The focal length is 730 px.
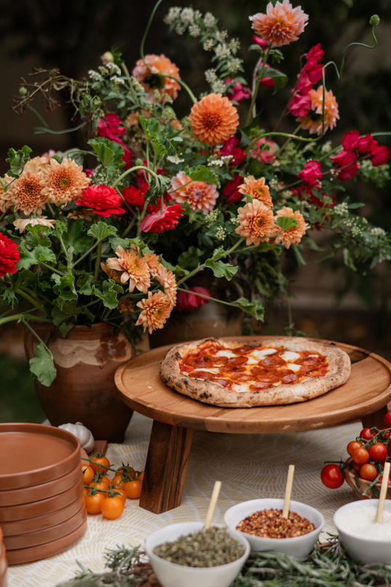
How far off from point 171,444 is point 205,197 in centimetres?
60

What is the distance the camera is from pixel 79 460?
55.6 inches

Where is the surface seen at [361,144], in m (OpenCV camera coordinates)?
(0.44, -0.39, 1.92)

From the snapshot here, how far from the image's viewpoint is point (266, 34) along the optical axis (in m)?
1.83

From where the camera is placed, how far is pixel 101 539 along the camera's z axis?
1454 mm

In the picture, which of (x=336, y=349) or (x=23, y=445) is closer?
(x=23, y=445)

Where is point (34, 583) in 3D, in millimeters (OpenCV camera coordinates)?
(-290, 521, 1308)

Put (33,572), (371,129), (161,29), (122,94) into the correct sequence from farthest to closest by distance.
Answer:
(371,129) > (161,29) > (122,94) > (33,572)

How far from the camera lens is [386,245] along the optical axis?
2056 mm

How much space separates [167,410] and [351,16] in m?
2.49

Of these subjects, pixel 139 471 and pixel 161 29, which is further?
pixel 161 29

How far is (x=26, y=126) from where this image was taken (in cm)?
782

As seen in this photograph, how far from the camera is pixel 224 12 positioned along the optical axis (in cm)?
534

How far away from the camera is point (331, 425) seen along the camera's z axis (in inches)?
56.8

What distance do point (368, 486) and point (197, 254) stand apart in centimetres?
75

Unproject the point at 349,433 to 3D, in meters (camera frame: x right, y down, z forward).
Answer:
(0.43, 0.39, 2.01)

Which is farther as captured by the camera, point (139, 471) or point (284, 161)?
point (284, 161)

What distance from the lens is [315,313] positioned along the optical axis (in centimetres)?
639

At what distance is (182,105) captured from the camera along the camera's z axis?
471cm

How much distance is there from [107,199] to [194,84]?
3.86 meters

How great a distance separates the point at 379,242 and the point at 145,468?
91cm

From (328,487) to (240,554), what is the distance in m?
0.46

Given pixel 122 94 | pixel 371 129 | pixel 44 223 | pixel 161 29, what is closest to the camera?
pixel 44 223
